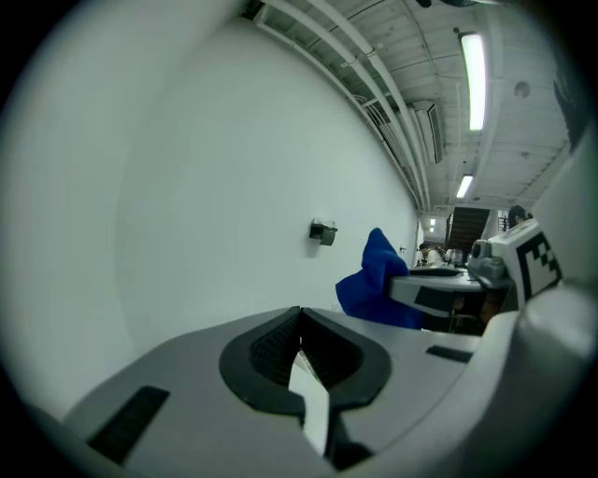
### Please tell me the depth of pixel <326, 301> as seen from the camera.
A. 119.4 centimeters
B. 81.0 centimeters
A

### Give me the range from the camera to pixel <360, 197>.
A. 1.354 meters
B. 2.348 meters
A

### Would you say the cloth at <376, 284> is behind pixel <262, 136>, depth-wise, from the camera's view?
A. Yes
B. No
B

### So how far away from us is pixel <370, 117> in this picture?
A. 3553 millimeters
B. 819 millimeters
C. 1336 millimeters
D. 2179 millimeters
C

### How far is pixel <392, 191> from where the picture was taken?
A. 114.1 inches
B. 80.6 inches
B

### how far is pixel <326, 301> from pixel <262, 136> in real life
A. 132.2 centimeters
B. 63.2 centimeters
A

